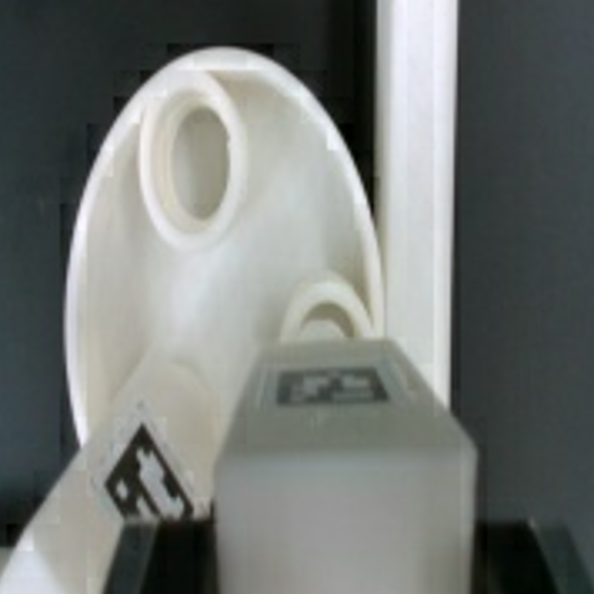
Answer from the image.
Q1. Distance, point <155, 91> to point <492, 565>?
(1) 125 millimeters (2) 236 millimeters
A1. 1

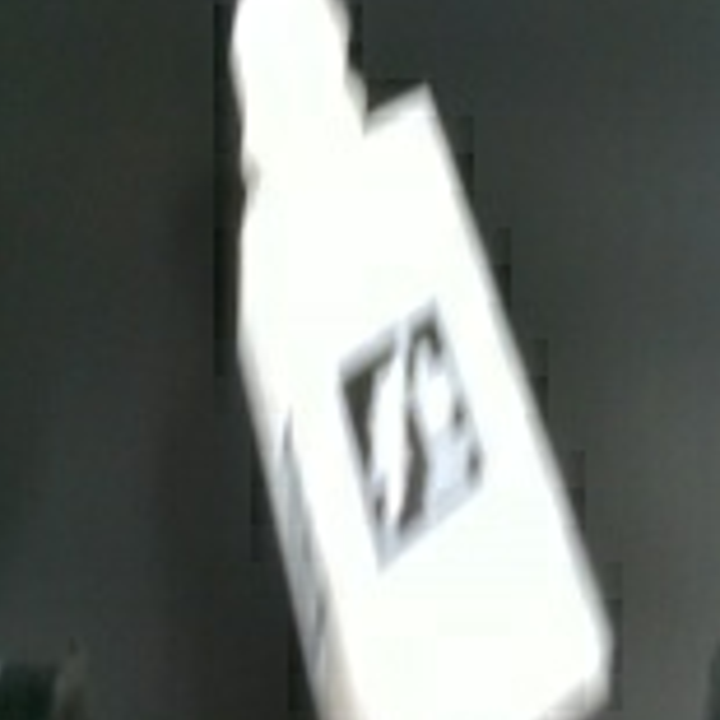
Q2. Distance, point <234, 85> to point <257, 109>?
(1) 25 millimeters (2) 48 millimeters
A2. 2

